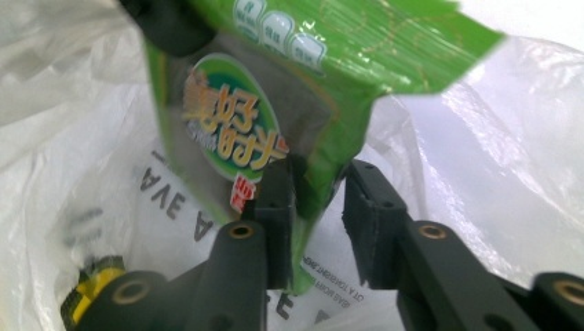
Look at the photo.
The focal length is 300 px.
The point at (154, 131): more than 100 millimetres from the lens or not? True or false?
Answer:
true
If you measured straight from the point at (192, 15) to the point at (444, 146) with a ruler, what would you get?
Answer:
The point at (192, 15) and the point at (444, 146) sit about 167 millimetres from each other.
Distance of the point at (192, 15) from the lens?
Answer:
Seen from the camera, the point at (192, 15) lies at a depth of 107 millimetres.
